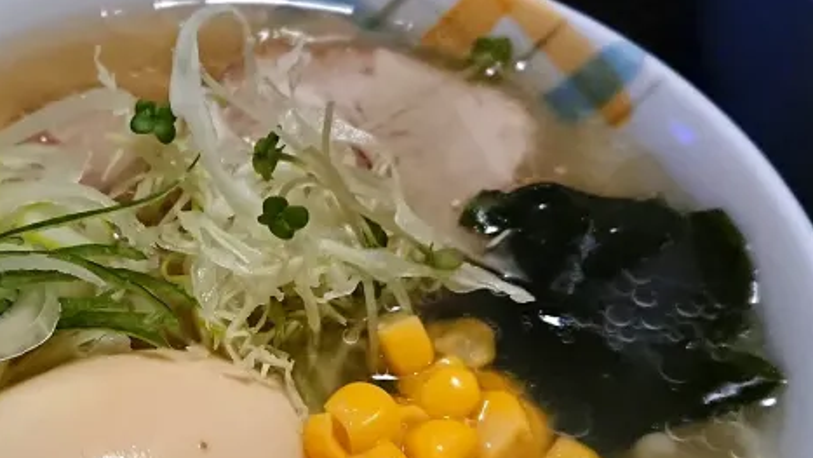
What's the depth to the point at column 122, row 155? In metres, please.
Answer: 0.226 metres
Quick one: depth of the wakame seaweed at column 620, row 312? In metres, please.
Answer: 0.224 metres
From this vantage point, how far off is the point at column 148, row 171? In metres, please.
Answer: 0.222 metres
How far is the point at column 161, row 190 from me, looking through this camera? In metres, please.
Answer: 0.218 metres
Is the separation between the point at column 777, row 293 and the camera under 0.1 metres?
Answer: no
